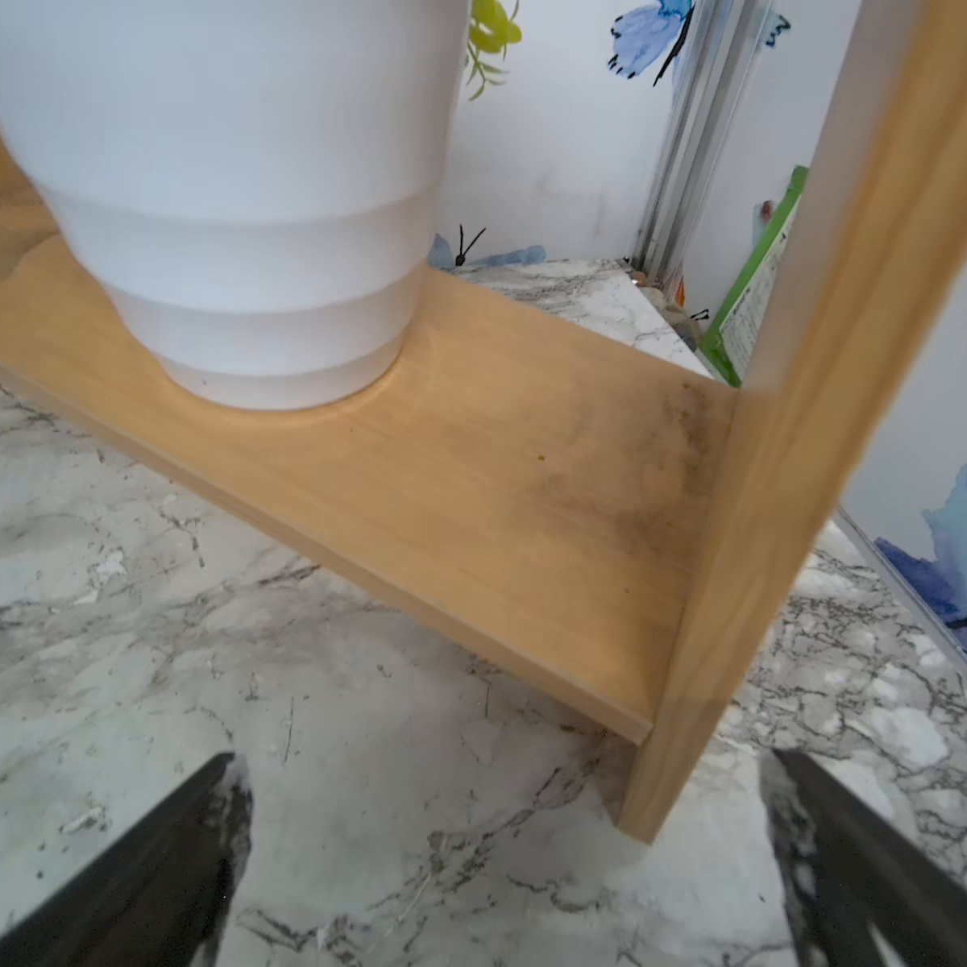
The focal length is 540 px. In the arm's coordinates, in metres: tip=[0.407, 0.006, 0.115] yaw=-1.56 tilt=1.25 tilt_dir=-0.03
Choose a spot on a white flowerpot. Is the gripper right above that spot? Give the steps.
White flowerpot: pixel (238, 209)
Going straight down, the gripper lands at: (458, 903)
Error right in the image ≈ -0.066 m
Error up in the image ≈ 0.095 m
Image right, in the arm's axes = (cos(yaw), sin(yaw)) = (cos(-1.56), sin(-1.56)) = (0.011, -1.000)
Image up, in the arm's axes = (-sin(yaw), cos(yaw)) = (1.000, 0.011)
Move = error right * image right + error up * image up = -0.066 * (0.011, -1.000) + 0.095 * (1.000, 0.011) = (0.094, 0.067) m
New position = tip + move = (0.407, 0.006) + (0.094, 0.067) = (0.501, 0.073) m
Distance to move = sqrt(0.094^2 + 0.067^2) = 0.115 m
Lined up (within 0.02 m)? 0.115 >= 0.02, so no
